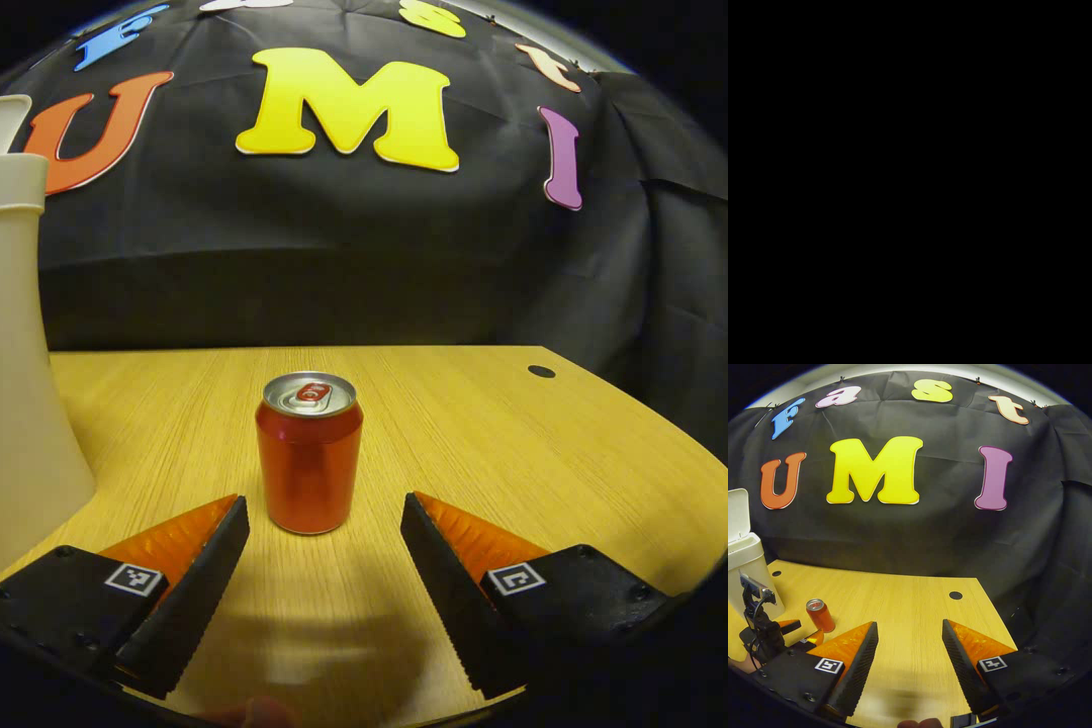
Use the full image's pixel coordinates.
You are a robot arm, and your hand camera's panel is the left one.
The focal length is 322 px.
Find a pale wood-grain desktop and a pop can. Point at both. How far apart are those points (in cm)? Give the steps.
Pale wood-grain desktop: at (497, 444), depth ≈ 29.5 cm
Pop can: at (310, 465), depth ≈ 16.3 cm
Gap in the image plane ≈ 18.2 cm
Depth gap = 29.5 - 16.3 = 13.2 cm
Straight-line distance = √(gap in the image plane² + depth gap²) = √(18.2² + 13.2²) = 22.5 cm
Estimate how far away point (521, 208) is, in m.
0.44
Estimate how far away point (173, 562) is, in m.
0.08
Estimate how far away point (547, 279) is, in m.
0.52
